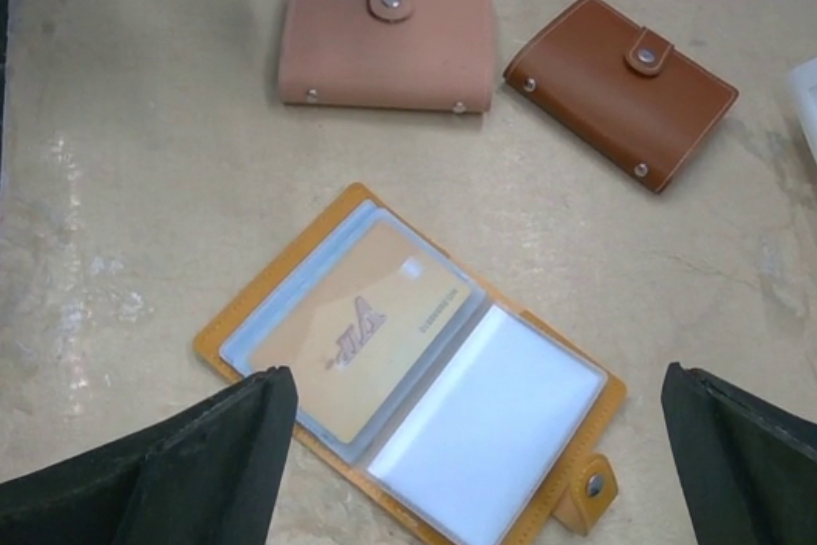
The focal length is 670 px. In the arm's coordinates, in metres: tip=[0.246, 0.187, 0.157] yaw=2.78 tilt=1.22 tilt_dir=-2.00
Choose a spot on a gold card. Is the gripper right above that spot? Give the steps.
Gold card: pixel (352, 339)
Where the gripper would land: (418, 482)
Gap right in the image ≈ -0.030 m
Gap up in the image ≈ 0.057 m
Image right, in the arm's axes = (cos(yaw), sin(yaw)) = (cos(2.78), sin(2.78)) = (-0.935, 0.354)
Image up, in the arm's axes = (-sin(yaw), cos(yaw)) = (-0.354, -0.935)
Move = gap right × image right + gap up × image up = -0.030 × (-0.935, 0.354) + 0.057 × (-0.354, -0.935) = (0.008, -0.064) m
Goal = tip + move = (0.246, 0.187) + (0.008, -0.064) = (0.254, 0.123) m
Length of the move = √(0.008² + (-0.064)²) = 0.064 m
Lined up (within 0.02 m)? 0.064 ≥ 0.02, so no
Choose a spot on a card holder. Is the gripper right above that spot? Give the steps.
Card holder: pixel (502, 342)
Where the gripper would land: (418, 482)
Gap right in the image ≈ 0.034 m
Gap up in the image ≈ 0.059 m
Image right, in the arm's axes = (cos(yaw), sin(yaw)) = (cos(2.78), sin(2.78)) = (-0.935, 0.354)
Image up, in the arm's axes = (-sin(yaw), cos(yaw)) = (-0.354, -0.935)
Move = gap right × image right + gap up × image up = 0.034 × (-0.935, 0.354) + 0.059 × (-0.354, -0.935) = (-0.053, -0.043) m
Goal = tip + move = (0.246, 0.187) + (-0.053, -0.043) = (0.193, 0.144) m
Length of the move = √((-0.053)² + (-0.043)²) = 0.068 m
Lined up (within 0.02 m)? 0.068 ≥ 0.02, so no
